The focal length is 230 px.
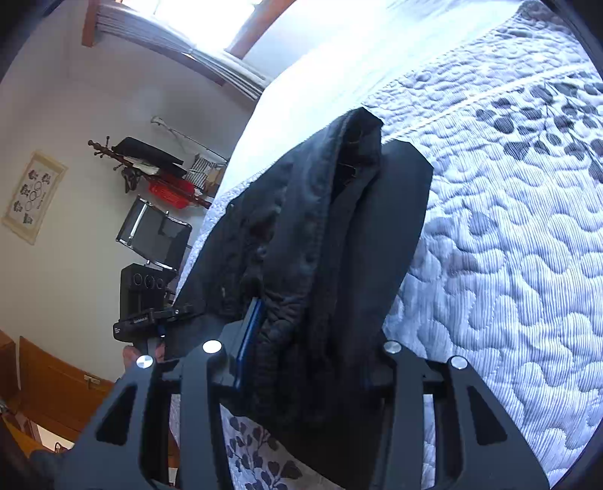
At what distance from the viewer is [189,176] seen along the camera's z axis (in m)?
2.087

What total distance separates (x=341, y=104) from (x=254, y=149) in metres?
0.446

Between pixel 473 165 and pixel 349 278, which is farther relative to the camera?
pixel 473 165

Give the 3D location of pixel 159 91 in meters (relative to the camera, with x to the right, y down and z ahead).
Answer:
(-1.422, -1.560, 1.566)

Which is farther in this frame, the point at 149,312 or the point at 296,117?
the point at 296,117

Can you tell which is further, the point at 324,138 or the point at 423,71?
the point at 423,71

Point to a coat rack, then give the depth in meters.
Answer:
(117, 156), 1.459 meters

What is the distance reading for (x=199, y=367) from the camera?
0.207 feet

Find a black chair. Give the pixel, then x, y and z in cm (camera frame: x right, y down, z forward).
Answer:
[155, 234], at (-118.2, -11.7, 158.1)

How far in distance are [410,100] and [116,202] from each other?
2405 millimetres

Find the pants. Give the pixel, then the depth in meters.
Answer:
(332, 241), 0.088 meters

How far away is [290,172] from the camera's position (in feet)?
0.356

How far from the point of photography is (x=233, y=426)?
23.6 cm

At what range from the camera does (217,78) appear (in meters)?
1.544

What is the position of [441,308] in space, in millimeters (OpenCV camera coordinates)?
(91, 39, 130)

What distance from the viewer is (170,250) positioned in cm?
169.9

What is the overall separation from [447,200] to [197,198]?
89.66 inches

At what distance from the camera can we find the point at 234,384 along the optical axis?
6.2 cm

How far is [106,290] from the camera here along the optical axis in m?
1.547

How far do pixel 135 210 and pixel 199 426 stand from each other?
1.872 metres
